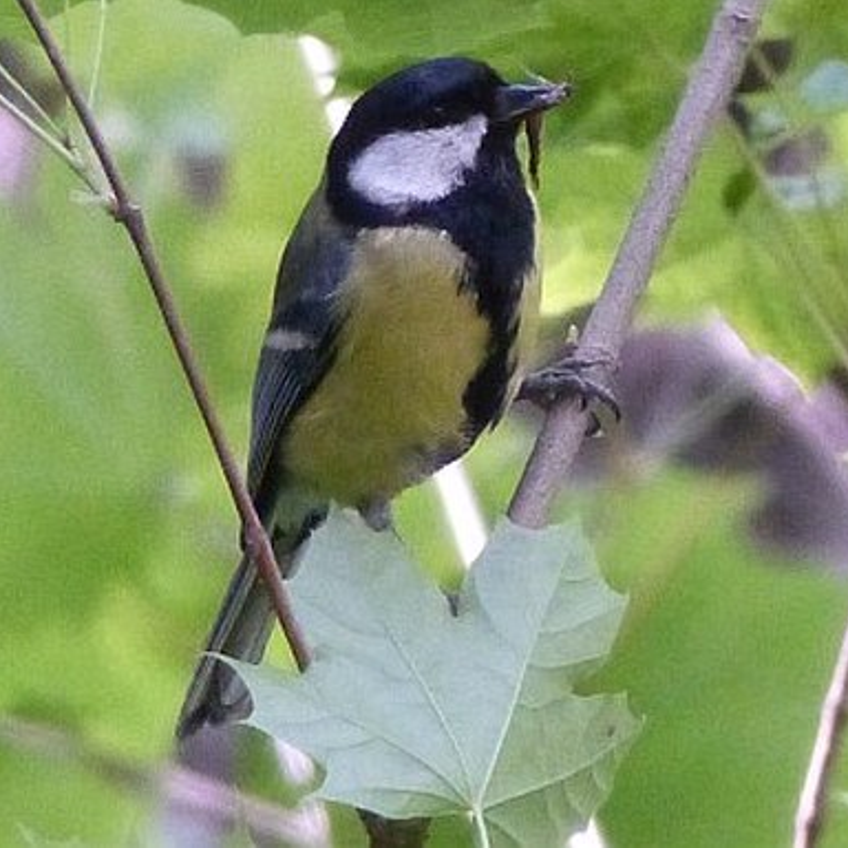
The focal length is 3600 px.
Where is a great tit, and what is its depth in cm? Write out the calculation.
Location: (383, 323)
Edge pixels: (191, 734), (489, 71)
Size in pixels = √((489 - 191)² + (734 - 71)²) = 727 px
Actual size ≈ 14.0 cm
Distance from the camera = focal length × actual size / size in pixels = 3600 × 14.0 / 727 = 69.3 cm
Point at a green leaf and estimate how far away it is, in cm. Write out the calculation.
Location: (14, 449)
Edge pixels: (27, 707), (126, 25)
Size in pixels = √((126 - 27)² + (707 - 25)²) = 689 px
Actual size ≈ 13.3 cm
Distance from the camera = focal length × actual size / size in pixels = 3600 × 13.3 / 689 = 69.5 cm
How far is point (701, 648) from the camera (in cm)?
67.5
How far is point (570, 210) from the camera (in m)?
0.628
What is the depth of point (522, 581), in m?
0.474
